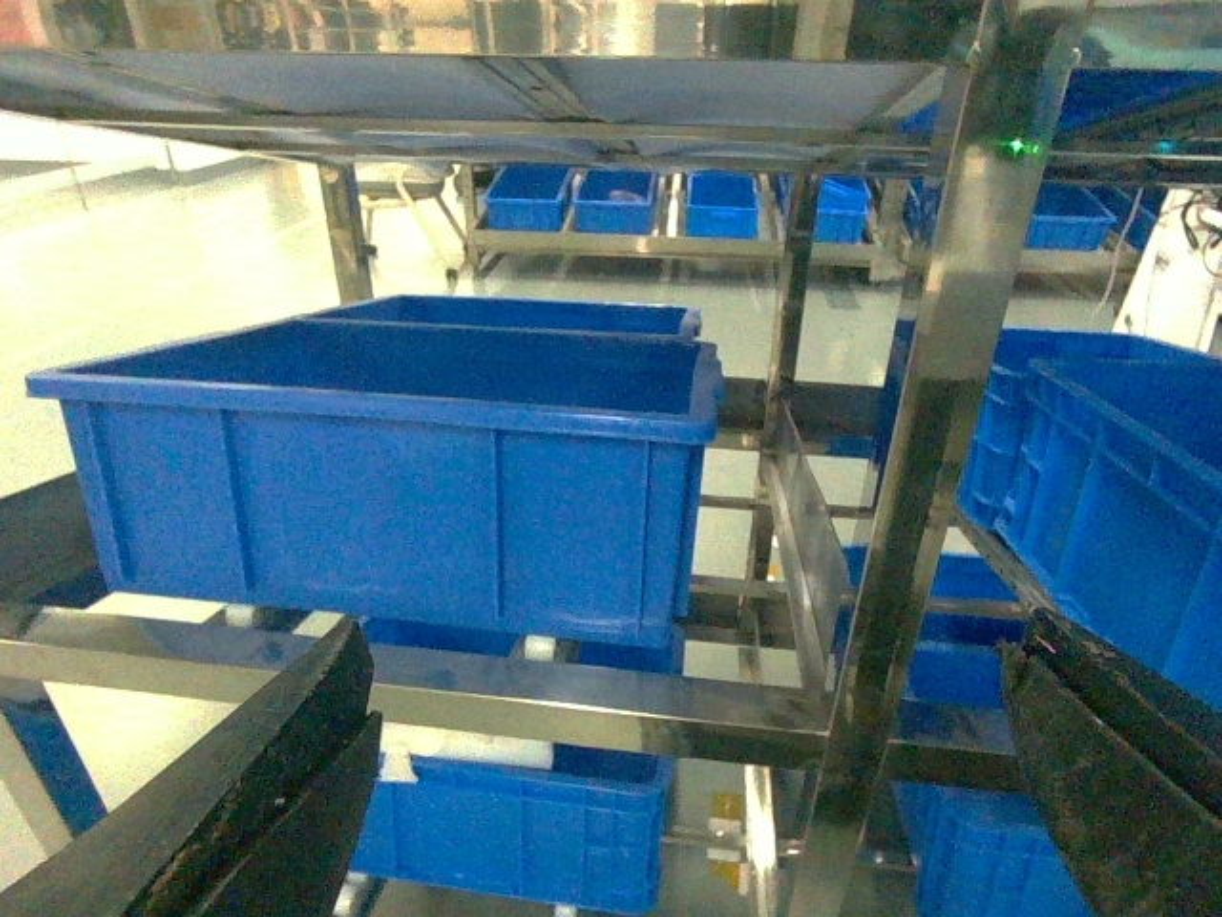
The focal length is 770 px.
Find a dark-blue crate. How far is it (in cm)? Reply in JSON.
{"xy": [409, 472], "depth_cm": 50.8}
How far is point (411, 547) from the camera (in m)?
0.529
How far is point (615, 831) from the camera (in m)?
0.750
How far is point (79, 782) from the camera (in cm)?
66.3
